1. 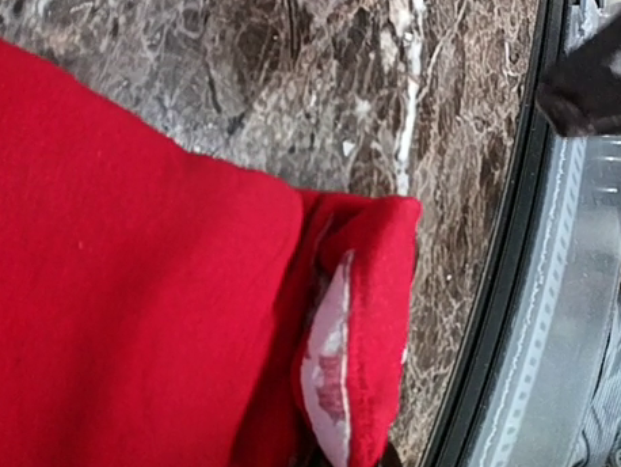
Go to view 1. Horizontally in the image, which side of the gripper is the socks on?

left

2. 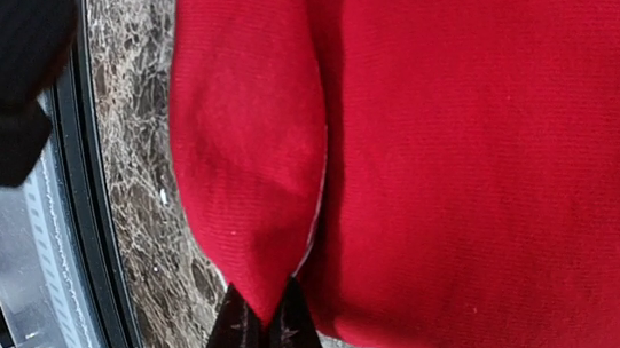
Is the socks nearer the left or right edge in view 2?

right

